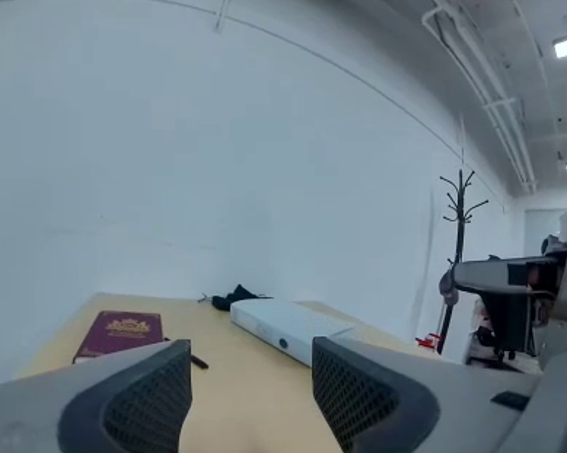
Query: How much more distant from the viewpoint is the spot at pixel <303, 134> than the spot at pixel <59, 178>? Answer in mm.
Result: The gap is 503 millimetres.
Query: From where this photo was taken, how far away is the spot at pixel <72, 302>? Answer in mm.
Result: 550 millimetres, roughly.
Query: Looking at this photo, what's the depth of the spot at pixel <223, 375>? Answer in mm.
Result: It's 366 millimetres away.
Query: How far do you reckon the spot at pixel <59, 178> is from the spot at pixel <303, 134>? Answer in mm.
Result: roughly 1047 millimetres
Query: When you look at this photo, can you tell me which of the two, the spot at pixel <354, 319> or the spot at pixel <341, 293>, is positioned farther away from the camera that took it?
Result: The spot at pixel <341, 293> is farther.
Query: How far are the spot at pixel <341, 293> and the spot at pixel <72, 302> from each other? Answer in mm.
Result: Approximately 1235 millimetres.
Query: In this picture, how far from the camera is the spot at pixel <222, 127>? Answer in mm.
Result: 831 millimetres or so.
